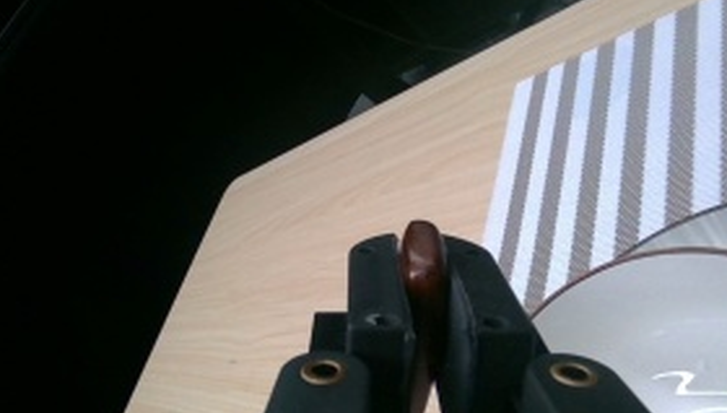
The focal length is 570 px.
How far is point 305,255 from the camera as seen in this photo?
49.9 centimetres

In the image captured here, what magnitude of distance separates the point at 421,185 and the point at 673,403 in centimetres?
26.2

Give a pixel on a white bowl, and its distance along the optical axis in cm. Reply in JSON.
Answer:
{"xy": [717, 367], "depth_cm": 16.2}

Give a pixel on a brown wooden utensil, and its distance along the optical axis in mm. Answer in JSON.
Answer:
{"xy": [421, 261], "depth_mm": 92}

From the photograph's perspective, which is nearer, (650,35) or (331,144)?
(650,35)

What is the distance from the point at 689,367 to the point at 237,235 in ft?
1.787

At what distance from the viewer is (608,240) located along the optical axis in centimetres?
27.0

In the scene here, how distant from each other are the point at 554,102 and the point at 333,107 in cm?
134.6

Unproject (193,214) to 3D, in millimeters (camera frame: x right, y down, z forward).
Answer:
(-410, 20, 1358)

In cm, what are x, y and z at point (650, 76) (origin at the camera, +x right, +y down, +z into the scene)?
(15.3, -6.9, 30.5)

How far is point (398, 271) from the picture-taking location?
0.092 m

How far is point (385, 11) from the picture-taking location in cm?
151.7

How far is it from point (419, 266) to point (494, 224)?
0.832ft

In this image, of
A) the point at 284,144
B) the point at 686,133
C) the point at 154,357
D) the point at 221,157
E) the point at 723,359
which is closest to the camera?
the point at 723,359

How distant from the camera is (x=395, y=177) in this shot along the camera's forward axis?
17.71 inches

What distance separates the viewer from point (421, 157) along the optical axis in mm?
438

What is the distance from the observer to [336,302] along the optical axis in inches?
16.48

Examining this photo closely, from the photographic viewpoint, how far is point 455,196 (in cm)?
37.9

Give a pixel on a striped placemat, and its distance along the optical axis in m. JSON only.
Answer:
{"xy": [717, 71], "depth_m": 0.275}

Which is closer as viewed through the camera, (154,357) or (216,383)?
(216,383)
